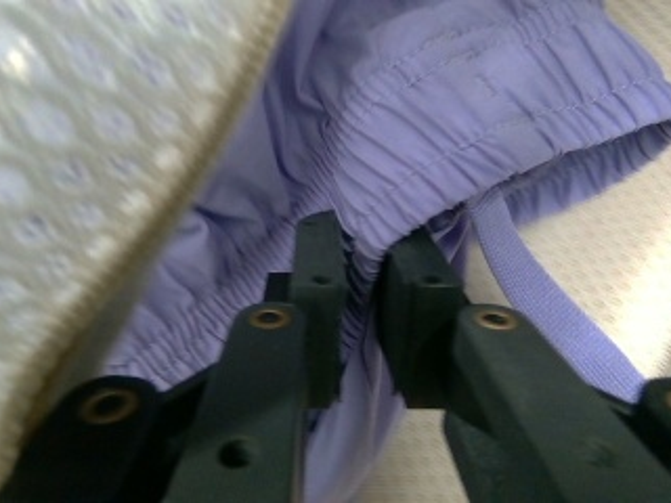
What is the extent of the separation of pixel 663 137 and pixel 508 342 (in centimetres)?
8.6

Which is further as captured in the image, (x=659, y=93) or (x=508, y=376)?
(x=659, y=93)

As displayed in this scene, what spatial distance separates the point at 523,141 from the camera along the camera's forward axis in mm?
95

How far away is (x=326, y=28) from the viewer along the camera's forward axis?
0.382 ft

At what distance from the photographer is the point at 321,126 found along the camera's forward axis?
0.117m

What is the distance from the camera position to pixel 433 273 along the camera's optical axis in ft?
0.270

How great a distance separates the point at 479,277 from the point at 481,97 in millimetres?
46

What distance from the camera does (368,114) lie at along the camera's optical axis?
0.336 ft

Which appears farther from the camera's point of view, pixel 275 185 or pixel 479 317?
pixel 275 185

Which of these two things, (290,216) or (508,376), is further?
(290,216)

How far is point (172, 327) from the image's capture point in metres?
0.127

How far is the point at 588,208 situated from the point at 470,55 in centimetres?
5.5

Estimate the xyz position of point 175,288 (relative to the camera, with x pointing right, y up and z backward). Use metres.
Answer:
(-0.045, -0.010, -0.125)

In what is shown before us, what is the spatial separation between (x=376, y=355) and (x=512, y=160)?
0.051m

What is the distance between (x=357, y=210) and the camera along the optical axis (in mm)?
100

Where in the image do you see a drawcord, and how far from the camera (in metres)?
(552,315), 0.105 metres

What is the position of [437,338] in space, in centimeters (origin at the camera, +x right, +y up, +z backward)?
(1.8, -1.5, -8.0)

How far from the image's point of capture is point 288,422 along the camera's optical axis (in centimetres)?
5.4
